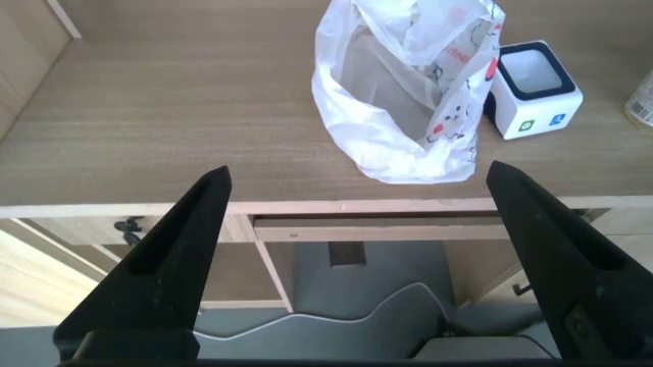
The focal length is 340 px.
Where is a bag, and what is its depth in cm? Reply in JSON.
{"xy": [406, 51], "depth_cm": 48.4}
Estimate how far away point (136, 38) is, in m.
0.539
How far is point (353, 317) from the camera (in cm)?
96.1
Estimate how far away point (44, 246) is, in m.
0.504
